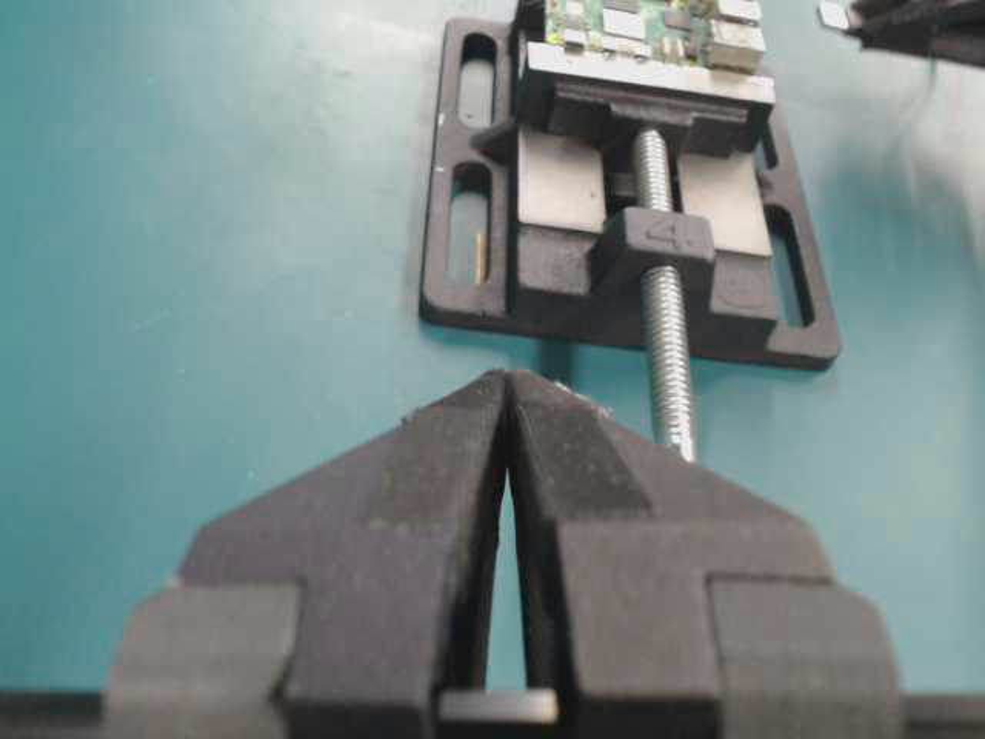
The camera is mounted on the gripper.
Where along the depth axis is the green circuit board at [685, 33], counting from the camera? Approximately 422 mm
